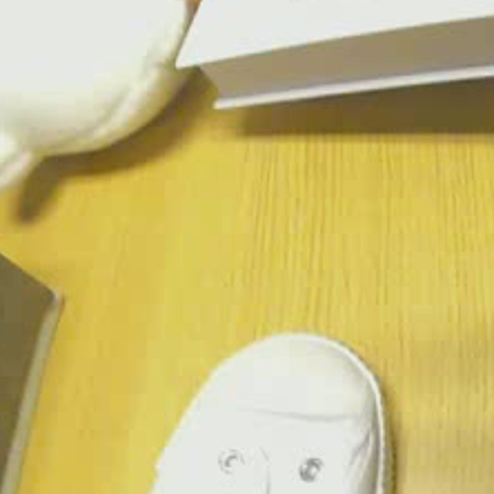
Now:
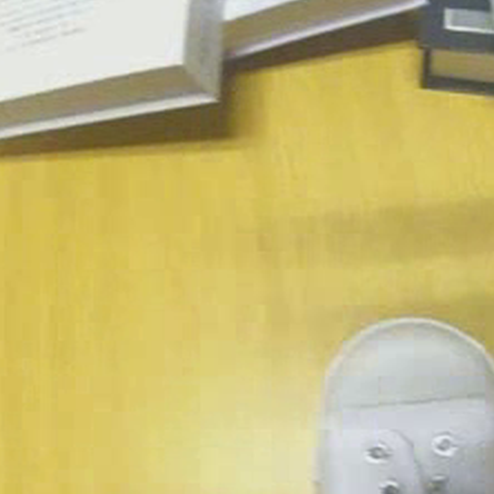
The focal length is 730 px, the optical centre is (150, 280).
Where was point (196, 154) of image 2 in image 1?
[482, 147]
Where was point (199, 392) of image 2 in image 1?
[484, 413]
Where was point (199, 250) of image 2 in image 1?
[491, 248]
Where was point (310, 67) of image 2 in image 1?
out of view
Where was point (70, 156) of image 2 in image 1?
[333, 139]
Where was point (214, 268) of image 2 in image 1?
out of view
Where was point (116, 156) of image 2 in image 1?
[391, 142]
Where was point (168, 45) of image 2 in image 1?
out of view
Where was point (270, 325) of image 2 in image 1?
out of view
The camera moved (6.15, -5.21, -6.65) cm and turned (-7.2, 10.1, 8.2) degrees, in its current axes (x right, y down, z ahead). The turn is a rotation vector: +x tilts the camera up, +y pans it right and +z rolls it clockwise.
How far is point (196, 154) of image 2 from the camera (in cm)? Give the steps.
Same point in image 1: (482, 147)
Lens distortion: too large to triangulate
Estimated depth ≈ 38.8 cm
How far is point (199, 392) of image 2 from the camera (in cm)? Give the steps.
Same point in image 1: (484, 413)
Lens distortion: too large to triangulate
Estimated depth ≈ 34.3 cm
